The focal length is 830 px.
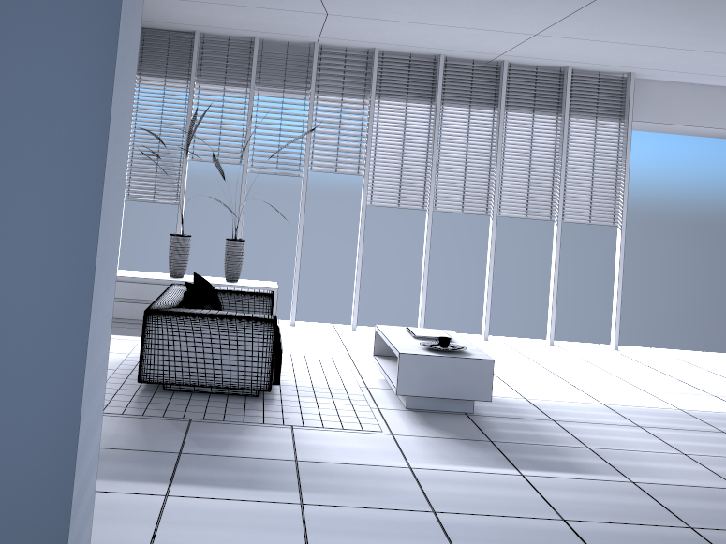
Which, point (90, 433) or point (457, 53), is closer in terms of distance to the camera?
point (90, 433)

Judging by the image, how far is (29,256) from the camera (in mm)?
2557

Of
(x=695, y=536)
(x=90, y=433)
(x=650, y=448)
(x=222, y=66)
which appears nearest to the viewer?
(x=90, y=433)

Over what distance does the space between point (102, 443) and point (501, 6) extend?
14.7 ft

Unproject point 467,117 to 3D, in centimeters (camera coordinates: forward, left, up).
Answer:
(906, -116, 170)

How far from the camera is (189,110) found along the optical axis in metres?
8.56

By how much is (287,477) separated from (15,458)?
1798 millimetres

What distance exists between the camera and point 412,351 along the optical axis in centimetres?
578

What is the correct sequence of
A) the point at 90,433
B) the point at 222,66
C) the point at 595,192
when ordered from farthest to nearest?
the point at 595,192, the point at 222,66, the point at 90,433

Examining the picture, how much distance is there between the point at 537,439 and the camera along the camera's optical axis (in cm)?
539

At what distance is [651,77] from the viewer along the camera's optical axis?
30.6 ft

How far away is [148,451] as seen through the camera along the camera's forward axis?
4.38 m

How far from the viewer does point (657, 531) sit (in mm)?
4033

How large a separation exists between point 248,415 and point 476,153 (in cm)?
486

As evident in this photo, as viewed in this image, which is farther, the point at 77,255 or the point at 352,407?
the point at 352,407

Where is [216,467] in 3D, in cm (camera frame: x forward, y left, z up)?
(425, 73, -96)

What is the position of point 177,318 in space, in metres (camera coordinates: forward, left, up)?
(5.49, 1.22, -0.31)

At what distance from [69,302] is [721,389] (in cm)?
658

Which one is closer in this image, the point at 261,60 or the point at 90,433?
the point at 90,433

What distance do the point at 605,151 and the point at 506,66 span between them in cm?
148

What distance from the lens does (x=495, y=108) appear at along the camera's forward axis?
910 centimetres

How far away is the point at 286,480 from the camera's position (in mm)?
4171

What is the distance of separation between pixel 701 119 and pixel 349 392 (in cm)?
591
